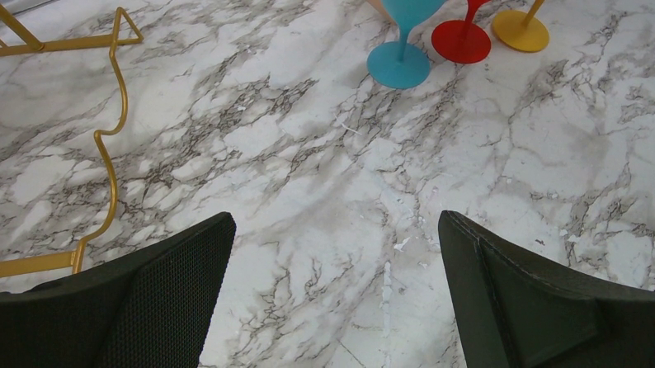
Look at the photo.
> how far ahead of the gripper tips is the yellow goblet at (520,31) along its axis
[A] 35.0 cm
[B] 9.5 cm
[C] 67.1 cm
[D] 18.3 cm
A
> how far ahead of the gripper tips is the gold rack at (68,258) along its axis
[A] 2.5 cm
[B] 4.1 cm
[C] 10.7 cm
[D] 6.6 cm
B
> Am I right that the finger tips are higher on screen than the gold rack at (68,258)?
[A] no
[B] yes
B
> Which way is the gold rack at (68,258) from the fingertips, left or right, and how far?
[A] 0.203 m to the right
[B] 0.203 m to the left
B
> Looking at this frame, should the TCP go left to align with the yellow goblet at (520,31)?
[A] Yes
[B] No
B
